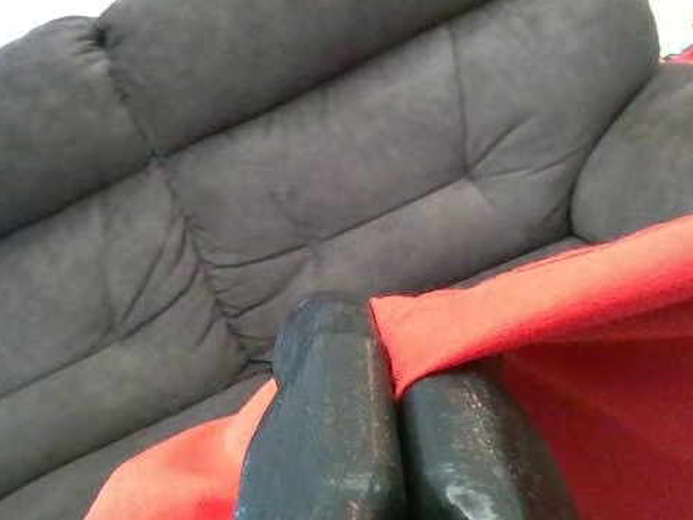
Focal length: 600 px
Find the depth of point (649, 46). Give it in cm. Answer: 80.4
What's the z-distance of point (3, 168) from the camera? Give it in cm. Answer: 73.2
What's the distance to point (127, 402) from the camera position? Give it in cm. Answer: 78.7
